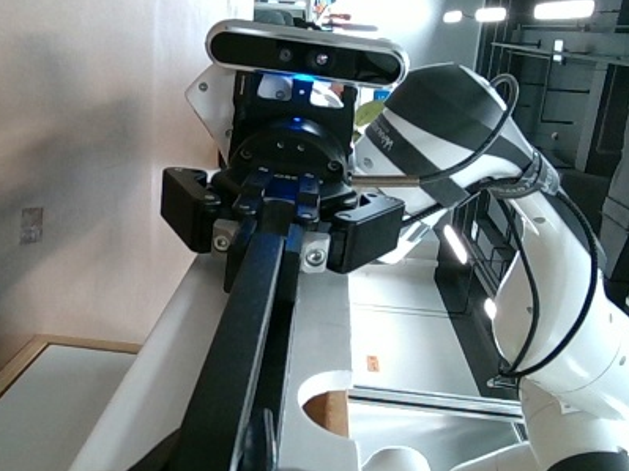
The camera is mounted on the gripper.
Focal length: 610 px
Judging from the image, how far is the surface at (218, 358) from the bar @ (248, 301)? No need to be exact.

3cm

Judging from the image, how far is the surface at (287, 244) from the surface at (205, 85)? No need to be exact.

15cm

Judging from the image, how far is the surface at (224, 249) from the surface at (413, 470)? No need to be exact.

71cm

Judging from the image, how far is the surface at (213, 189) from the surface at (620, 344)? No need to be exact.

46cm

